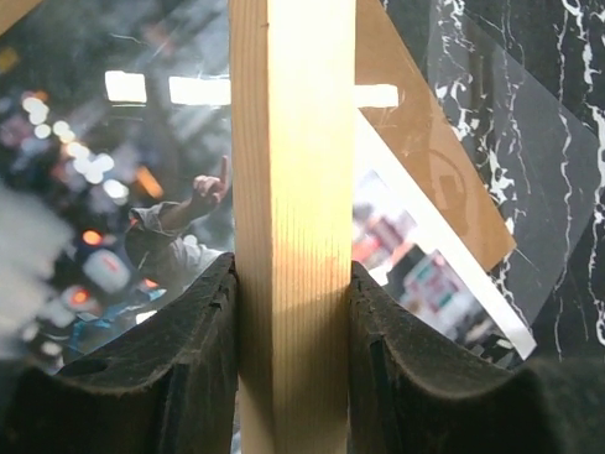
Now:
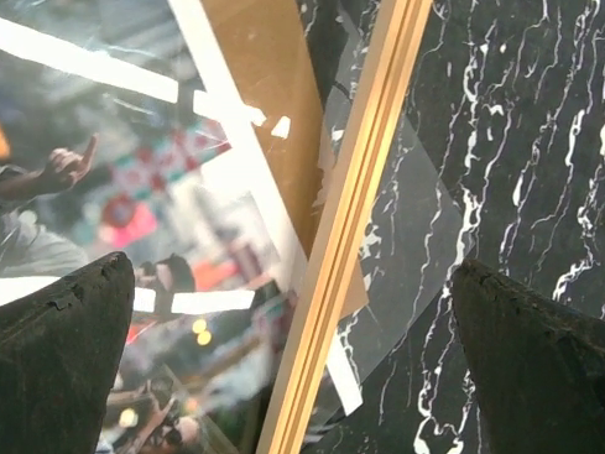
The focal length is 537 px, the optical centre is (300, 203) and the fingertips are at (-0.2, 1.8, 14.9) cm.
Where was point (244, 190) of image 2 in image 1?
[367, 169]
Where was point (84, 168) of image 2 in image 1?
[224, 187]
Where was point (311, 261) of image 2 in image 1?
[446, 219]
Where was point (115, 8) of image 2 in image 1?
[211, 42]
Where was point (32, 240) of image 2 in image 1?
[199, 258]
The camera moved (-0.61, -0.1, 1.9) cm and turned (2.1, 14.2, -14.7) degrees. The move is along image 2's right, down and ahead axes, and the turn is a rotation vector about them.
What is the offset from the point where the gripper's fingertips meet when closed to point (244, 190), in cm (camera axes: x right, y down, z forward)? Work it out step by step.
Match in image 1: (367, 169)
Lens distortion: small
With the camera's turn undone = (367, 169) rotated by (-2.1, -14.2, 14.7) degrees = (239, 190)
Parallax in x = 239 - 244 = -5 px, too small to triangulate
Depth by eye ~ 32.7 cm
Right of the camera = (x - centre x) * depth / focal length = (244 - 300) * 32.7 / 537 = -3.4 cm
Down from the camera = (y - centre y) * depth / focal length = (190 - 203) * 32.7 / 537 = -0.8 cm
Offset = (right, down, depth) - fingertips = (-3.4, -0.8, 32.7) - (-0.2, 1.8, 14.9) = (-3.2, -2.6, 17.8) cm
Between the fingers? no
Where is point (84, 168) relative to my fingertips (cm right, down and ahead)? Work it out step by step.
Match in image 1: (224, 187)
Lens distortion: small
With the camera's turn undone = (224, 187) rotated by (-2.1, -14.2, 14.7) degrees = (87, 168)
Parallax in x = 87 - 84 = 3 px, too small to triangulate
Depth by eye ~ 28.0 cm
Right of the camera = (x - centre x) * depth / focal length = (84 - 300) * 28.0 / 537 = -11.3 cm
Down from the camera = (y - centre y) * depth / focal length = (168 - 203) * 28.0 / 537 = -1.8 cm
Offset = (right, down, depth) - fingertips = (-11.3, -1.8, 28.0) - (-0.2, 1.8, 14.9) = (-11.1, -3.6, 13.1) cm
Between the fingers? no
